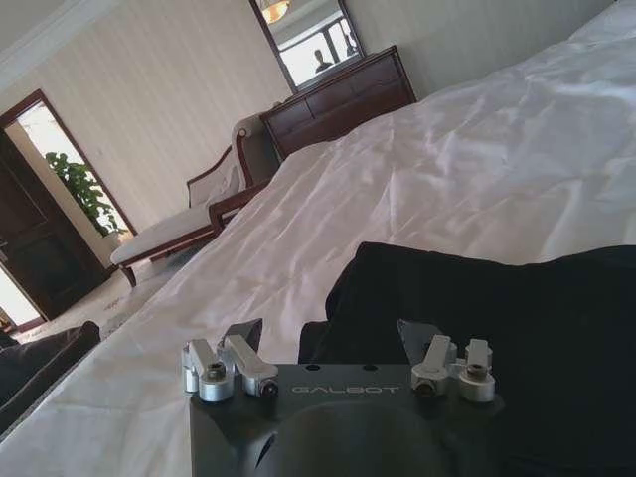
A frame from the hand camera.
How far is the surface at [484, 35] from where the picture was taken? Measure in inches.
It's 119.5in away.
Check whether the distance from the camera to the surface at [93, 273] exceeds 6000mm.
no
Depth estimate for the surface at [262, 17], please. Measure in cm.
Looks like 321.8cm.
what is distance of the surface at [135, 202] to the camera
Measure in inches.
Somewhere near 166.3in.
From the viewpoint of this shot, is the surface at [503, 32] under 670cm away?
yes
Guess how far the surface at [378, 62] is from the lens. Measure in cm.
Looks like 281.5cm.
